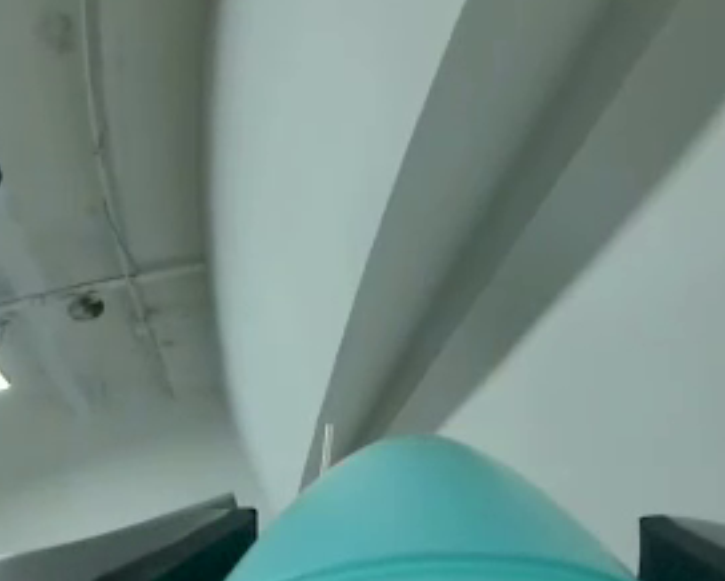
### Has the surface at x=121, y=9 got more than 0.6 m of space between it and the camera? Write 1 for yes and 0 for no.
1

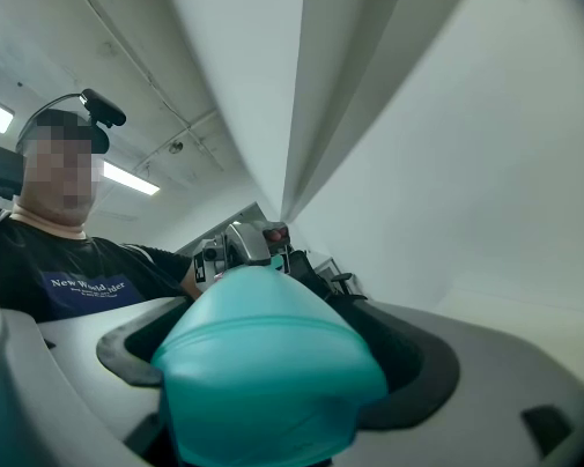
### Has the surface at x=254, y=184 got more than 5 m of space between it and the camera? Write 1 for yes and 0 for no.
0

